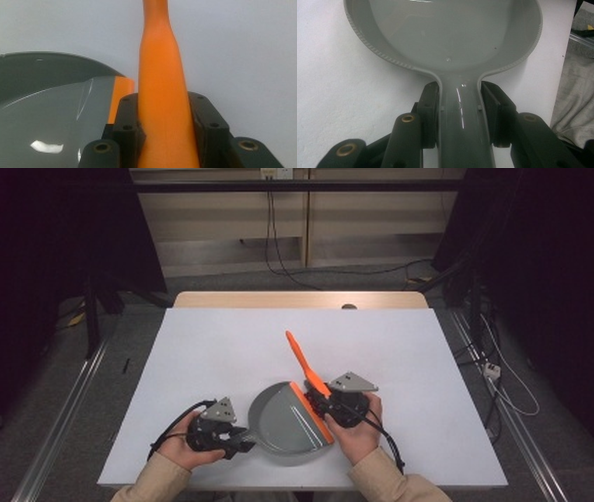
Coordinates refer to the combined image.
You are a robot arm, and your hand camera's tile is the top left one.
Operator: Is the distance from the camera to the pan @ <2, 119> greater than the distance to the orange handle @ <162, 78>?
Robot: Yep.
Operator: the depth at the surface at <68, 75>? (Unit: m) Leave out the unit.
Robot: 0.193
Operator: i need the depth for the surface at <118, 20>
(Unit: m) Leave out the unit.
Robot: 0.270
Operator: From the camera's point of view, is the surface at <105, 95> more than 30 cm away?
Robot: Nope.
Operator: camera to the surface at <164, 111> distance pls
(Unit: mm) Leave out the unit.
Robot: 94
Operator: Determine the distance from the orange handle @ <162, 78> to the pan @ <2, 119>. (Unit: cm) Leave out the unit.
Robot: 13.5
